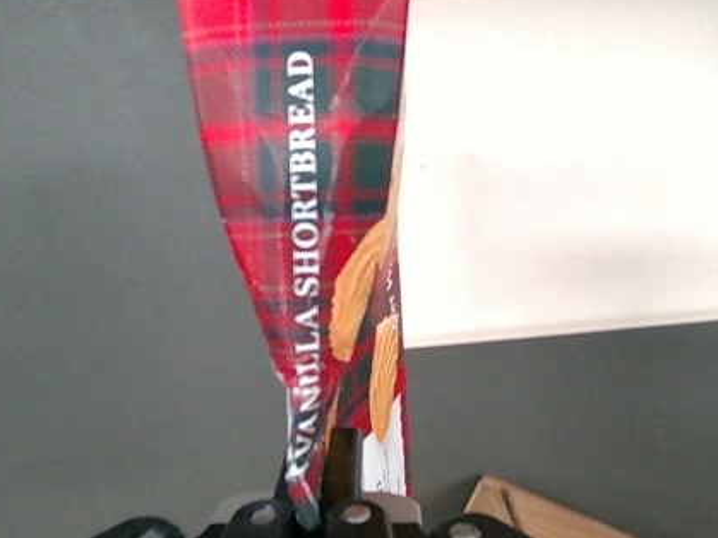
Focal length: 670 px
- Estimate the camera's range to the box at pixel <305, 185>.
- I'd estimate 124 mm.
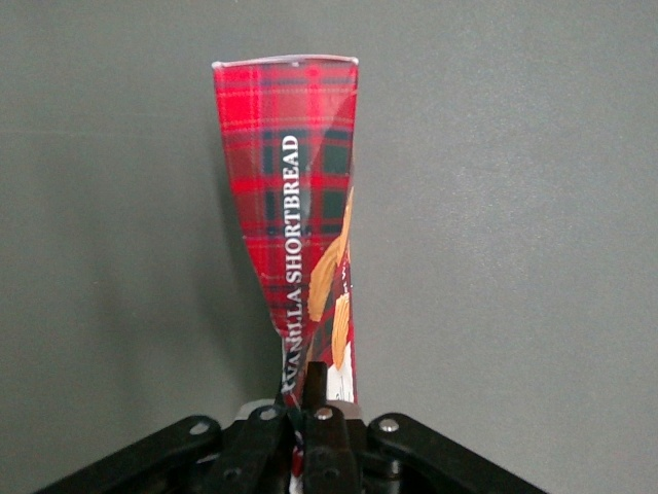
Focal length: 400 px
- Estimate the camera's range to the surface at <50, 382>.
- I'd estimate 240 mm.
